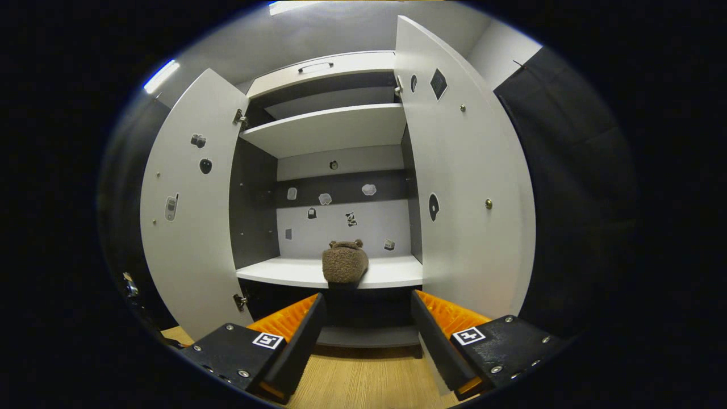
distance from camera to the cabinet located at column 332, row 128?
~18.4 inches
How far into the scene is the surface at column 450, row 268, counting from the camera?
~7.5 inches
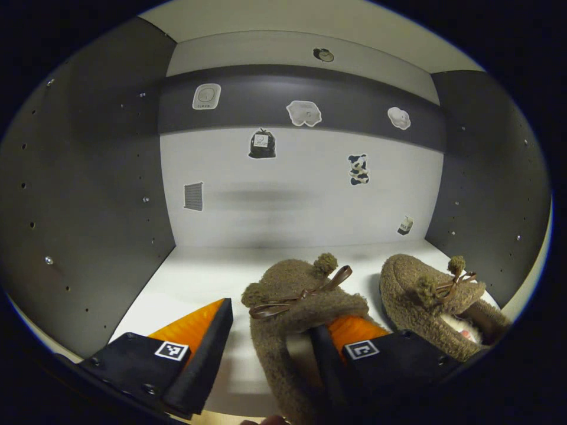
distance from camera to the surface at column 278, row 130?
~9.3 inches
How far into the scene is the surface at column 191, row 327, counting from the camera?
~3.3 inches
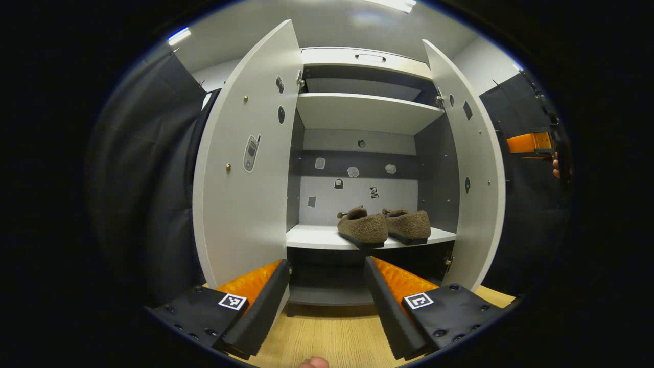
distance from camera to the surface at column 347, row 189?
~25.4 inches
How far into the scene is the shoe cabinet located at column 365, row 110, counting from the camera?
~19.4 inches
